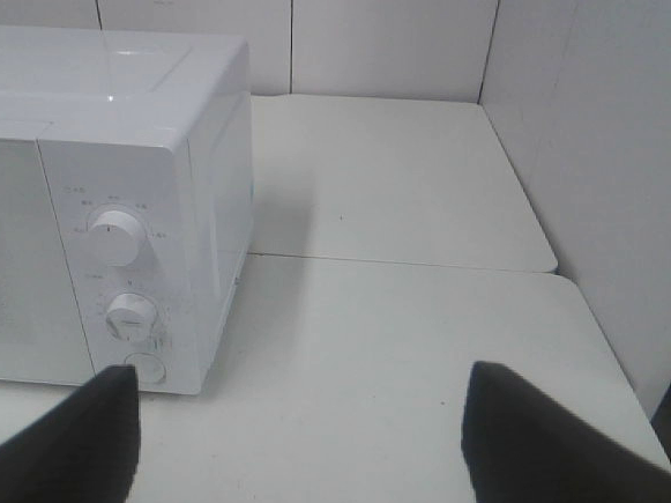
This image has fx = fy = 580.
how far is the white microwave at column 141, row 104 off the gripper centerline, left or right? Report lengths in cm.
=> 11.4 cm left.
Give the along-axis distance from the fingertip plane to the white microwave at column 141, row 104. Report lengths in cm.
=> Around 35.0 cm.
